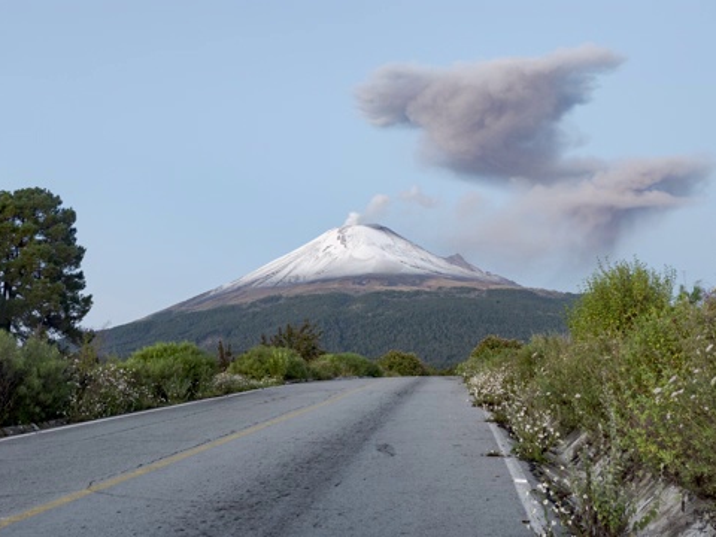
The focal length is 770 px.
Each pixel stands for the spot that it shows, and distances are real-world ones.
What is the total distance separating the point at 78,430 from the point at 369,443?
16.4ft

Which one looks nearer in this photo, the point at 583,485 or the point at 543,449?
the point at 583,485

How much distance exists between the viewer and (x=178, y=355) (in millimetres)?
23264

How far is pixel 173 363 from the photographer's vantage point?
21457 millimetres

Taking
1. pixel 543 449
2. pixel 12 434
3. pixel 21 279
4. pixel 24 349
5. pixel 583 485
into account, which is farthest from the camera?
pixel 21 279

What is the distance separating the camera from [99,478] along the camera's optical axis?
772 centimetres

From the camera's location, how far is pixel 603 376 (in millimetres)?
8788

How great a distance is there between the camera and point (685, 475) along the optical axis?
5.47 meters

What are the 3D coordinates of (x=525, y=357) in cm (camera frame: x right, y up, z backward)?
(436, -231, -2019)

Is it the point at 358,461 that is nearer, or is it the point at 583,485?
the point at 583,485

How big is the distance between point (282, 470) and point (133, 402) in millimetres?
10039

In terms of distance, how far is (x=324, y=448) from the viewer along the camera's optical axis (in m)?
10.1

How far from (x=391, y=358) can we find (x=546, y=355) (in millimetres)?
59789

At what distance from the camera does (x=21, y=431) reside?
1277cm

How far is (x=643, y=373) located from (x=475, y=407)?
10306mm

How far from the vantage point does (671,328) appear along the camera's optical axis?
324 inches

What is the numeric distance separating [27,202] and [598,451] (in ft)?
153

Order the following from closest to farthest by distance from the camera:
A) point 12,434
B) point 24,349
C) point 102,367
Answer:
1. point 12,434
2. point 24,349
3. point 102,367

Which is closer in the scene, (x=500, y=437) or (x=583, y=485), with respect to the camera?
(x=583, y=485)

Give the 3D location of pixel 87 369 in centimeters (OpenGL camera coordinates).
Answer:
(-619, -230, -1753)

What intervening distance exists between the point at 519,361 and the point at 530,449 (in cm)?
1046

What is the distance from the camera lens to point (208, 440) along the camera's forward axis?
10739 mm

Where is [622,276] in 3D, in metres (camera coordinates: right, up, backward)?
(5.69, -0.18, -16.75)
